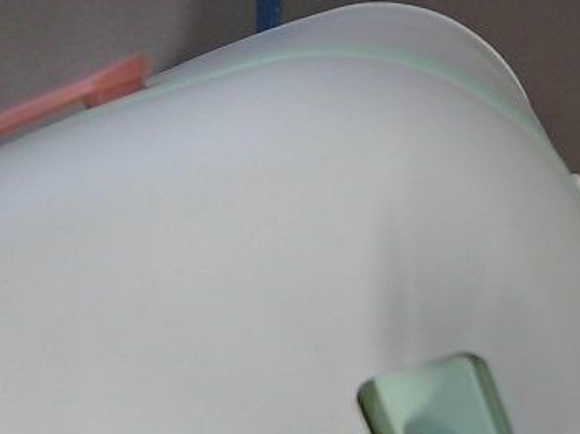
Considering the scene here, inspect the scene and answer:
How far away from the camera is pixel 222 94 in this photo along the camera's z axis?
152mm

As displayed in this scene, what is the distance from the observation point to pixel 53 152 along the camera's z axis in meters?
0.159

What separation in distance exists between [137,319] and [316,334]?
3.4 cm

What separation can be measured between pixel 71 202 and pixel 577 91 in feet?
0.703

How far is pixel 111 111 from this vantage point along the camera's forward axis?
0.545 feet

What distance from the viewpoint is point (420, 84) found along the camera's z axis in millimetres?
143

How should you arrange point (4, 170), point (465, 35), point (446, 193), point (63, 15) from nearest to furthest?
point (446, 193)
point (4, 170)
point (465, 35)
point (63, 15)

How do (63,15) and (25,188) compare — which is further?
(63,15)

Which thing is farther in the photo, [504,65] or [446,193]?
[504,65]

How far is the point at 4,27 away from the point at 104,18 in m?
0.045

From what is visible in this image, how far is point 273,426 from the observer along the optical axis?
0.496 ft

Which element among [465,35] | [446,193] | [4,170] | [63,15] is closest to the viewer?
[446,193]

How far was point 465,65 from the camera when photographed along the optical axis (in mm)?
199

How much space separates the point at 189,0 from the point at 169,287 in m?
0.193

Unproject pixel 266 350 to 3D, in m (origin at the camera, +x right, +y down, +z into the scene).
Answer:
(-0.004, 0.025, 0.146)

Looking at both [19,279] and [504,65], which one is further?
[504,65]

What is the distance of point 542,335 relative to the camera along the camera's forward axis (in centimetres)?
14.3

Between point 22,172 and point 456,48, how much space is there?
131mm

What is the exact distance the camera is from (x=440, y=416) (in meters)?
0.145

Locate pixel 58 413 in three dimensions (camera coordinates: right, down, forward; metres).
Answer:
(-0.046, 0.039, 0.159)

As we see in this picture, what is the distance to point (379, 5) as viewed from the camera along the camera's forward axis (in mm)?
290

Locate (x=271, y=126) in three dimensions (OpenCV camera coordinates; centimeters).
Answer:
(-0.3, -1.7, 14.3)

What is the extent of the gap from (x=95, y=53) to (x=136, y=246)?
7.99 inches
